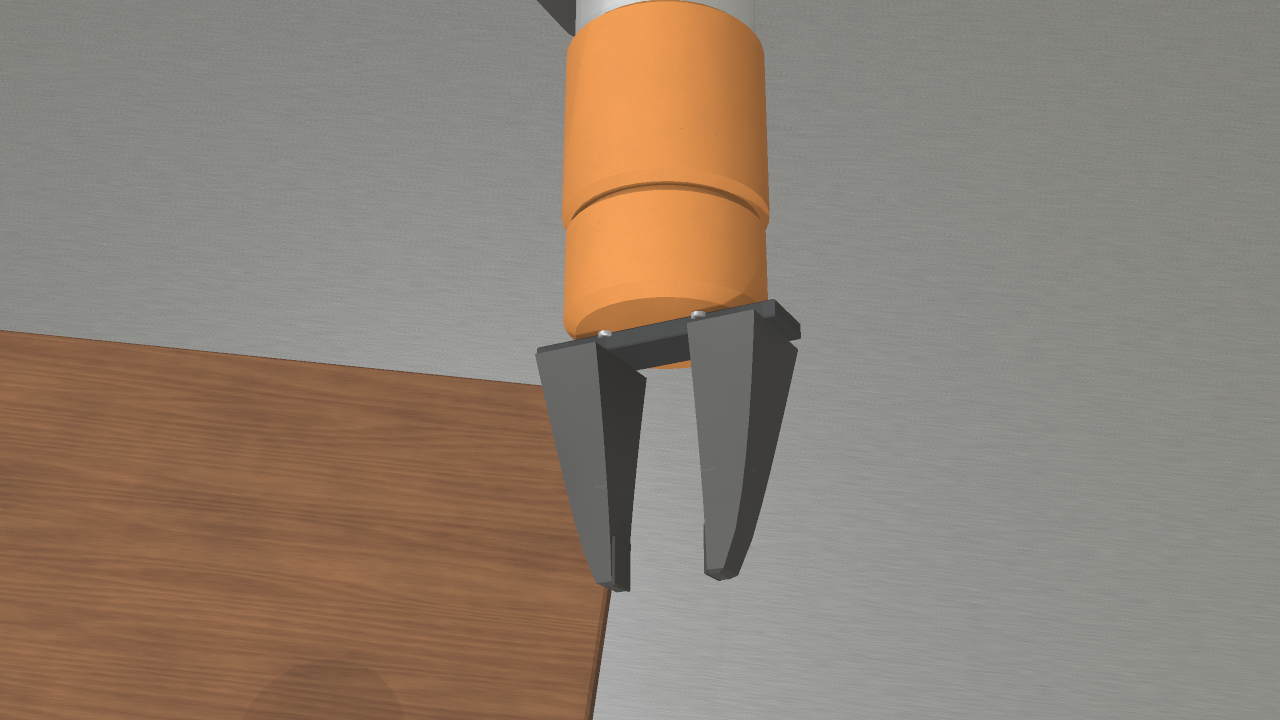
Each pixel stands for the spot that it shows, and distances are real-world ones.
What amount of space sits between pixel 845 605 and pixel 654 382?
1.066 feet

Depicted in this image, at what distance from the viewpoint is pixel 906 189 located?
1723mm

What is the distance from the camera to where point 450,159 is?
1756 millimetres

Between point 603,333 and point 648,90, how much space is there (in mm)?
81

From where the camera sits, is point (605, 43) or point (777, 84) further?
point (777, 84)

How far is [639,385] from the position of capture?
48.7cm

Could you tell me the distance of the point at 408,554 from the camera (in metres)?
0.792

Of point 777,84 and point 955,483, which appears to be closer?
point 955,483

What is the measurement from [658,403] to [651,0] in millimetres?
1095

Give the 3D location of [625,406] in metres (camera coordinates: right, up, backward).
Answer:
(-0.005, -0.015, -0.475)

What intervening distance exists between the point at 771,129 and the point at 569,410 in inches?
53.49

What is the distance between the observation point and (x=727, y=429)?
0.437m

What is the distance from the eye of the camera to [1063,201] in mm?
1710

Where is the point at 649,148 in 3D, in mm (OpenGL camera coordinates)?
(3, 68, -460)

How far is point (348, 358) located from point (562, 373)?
3.853 ft

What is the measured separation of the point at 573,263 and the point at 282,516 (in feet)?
1.319

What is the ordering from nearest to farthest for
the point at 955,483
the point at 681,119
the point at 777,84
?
the point at 681,119, the point at 955,483, the point at 777,84

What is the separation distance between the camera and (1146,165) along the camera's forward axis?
173.8 cm

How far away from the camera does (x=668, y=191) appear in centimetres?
45.5

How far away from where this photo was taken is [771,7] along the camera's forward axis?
1.889 meters

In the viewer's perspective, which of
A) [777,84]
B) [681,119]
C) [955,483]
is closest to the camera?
[681,119]

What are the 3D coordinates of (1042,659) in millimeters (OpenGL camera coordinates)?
(394, -293, -1405)
